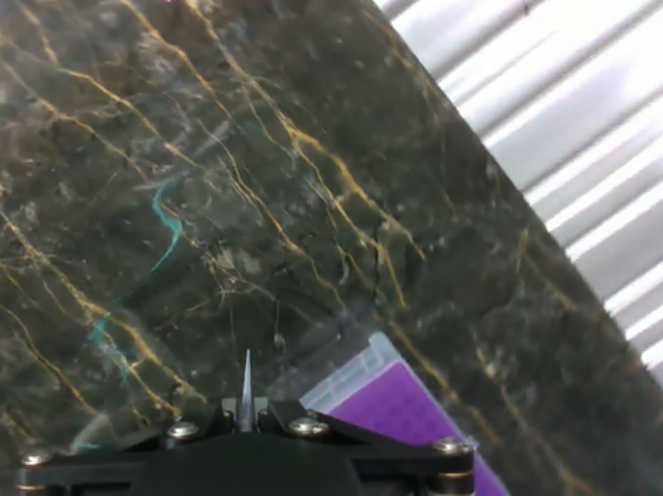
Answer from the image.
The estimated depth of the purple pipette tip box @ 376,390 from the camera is 319 millimetres.
